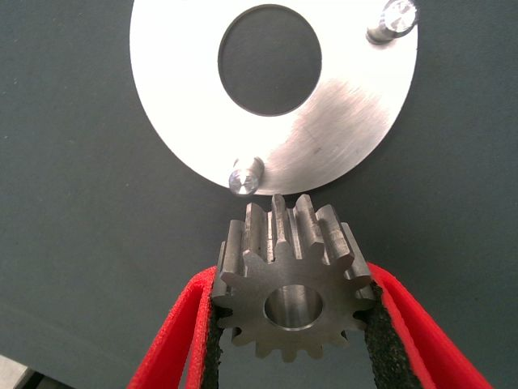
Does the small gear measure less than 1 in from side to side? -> Nope.
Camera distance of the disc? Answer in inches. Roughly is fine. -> 6 in.
